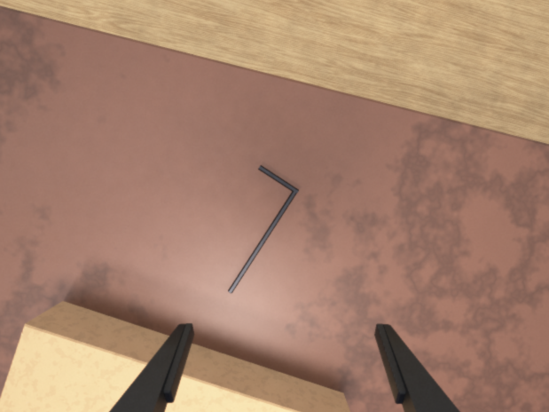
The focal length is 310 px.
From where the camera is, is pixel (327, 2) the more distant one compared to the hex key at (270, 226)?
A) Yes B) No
A
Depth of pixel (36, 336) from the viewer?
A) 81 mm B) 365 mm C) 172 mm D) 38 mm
C
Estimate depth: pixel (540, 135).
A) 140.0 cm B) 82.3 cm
B
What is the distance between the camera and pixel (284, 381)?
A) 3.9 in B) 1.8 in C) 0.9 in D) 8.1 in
D
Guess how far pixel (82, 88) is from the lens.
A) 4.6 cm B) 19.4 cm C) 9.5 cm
B
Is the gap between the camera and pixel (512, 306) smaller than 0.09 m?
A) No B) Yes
A
